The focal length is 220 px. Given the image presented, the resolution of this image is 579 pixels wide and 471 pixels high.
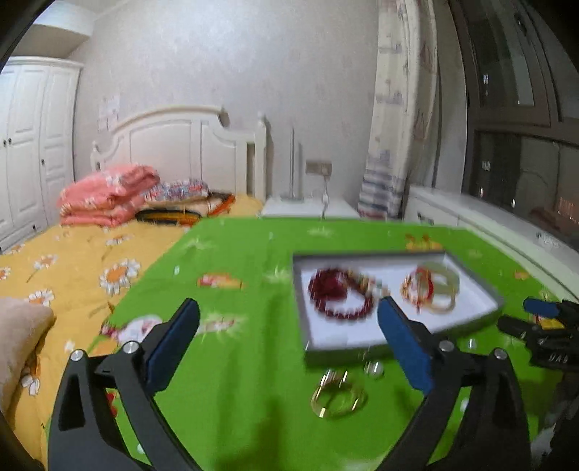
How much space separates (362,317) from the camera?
0.755 feet

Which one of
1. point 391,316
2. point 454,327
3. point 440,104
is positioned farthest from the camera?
point 440,104

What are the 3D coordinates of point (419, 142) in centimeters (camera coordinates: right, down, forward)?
(60.6, -44.5, 83.6)

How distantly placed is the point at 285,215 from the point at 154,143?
1.10 m

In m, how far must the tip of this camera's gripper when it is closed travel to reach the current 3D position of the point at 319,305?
0.12

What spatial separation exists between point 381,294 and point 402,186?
848 mm

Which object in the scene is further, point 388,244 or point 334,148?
point 334,148

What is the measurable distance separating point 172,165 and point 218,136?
39.6cm

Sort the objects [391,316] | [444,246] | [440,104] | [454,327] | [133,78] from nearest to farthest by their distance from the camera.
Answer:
[391,316], [454,327], [444,246], [440,104], [133,78]

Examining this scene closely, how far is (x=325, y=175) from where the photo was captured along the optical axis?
143.1cm

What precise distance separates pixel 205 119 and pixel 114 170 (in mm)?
684

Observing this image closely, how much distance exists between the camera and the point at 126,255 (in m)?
0.66

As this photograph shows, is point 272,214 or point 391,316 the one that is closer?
point 391,316

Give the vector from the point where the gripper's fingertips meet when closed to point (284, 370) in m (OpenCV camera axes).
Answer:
(-0.004, 0.082, 0.043)

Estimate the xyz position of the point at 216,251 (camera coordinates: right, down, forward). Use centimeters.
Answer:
(-12.7, 2.4, 37.8)

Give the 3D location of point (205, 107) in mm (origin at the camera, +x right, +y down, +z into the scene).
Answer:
(-535, -839, 1188)

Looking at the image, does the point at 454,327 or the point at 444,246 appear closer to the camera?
the point at 454,327

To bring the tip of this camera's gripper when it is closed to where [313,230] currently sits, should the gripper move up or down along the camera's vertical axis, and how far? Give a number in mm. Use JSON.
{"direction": "up", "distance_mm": 53}

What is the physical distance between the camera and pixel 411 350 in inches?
2.88

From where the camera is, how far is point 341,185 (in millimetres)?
1457

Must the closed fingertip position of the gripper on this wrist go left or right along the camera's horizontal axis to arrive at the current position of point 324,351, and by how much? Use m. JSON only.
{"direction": "right", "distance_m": 0.029}

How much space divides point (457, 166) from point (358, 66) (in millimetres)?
904

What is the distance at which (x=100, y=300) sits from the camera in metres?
0.43

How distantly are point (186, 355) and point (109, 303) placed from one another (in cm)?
45.3

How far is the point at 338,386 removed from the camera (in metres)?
0.16

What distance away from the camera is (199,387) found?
0.483 feet

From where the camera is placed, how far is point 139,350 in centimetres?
6.2
